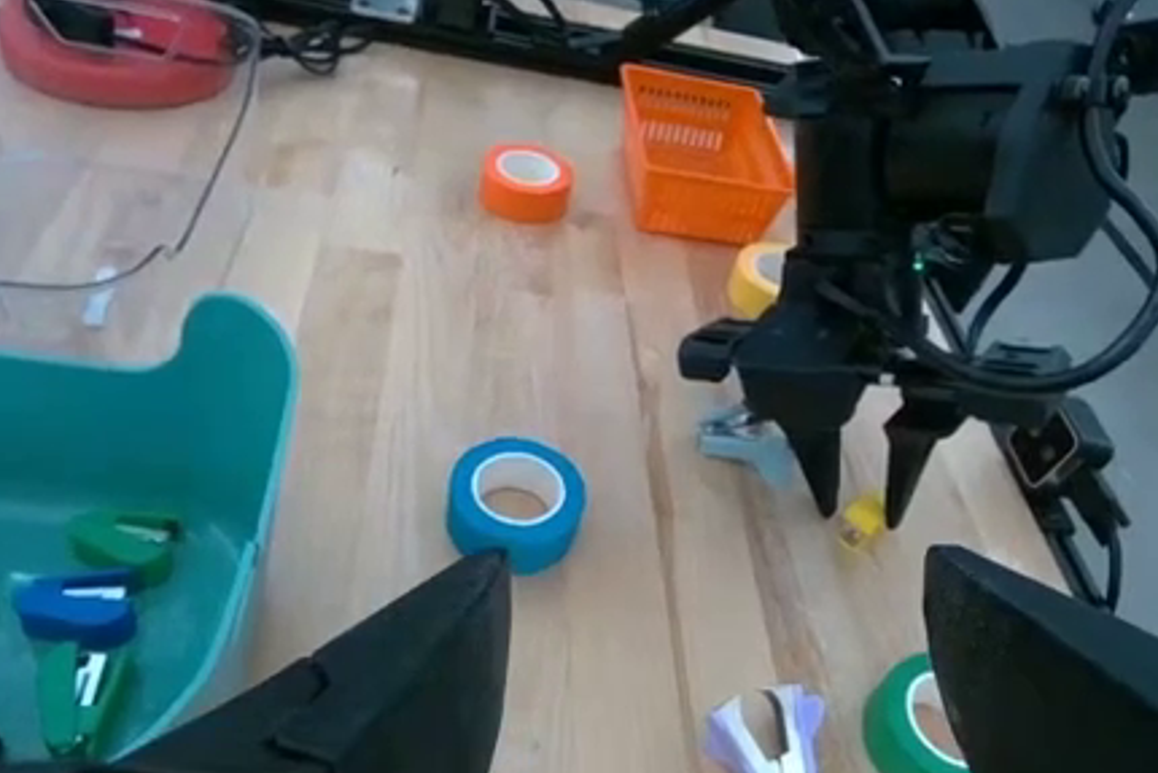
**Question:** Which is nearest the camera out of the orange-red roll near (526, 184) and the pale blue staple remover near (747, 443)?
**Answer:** The pale blue staple remover

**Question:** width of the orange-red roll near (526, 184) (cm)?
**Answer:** 6.0 centimeters

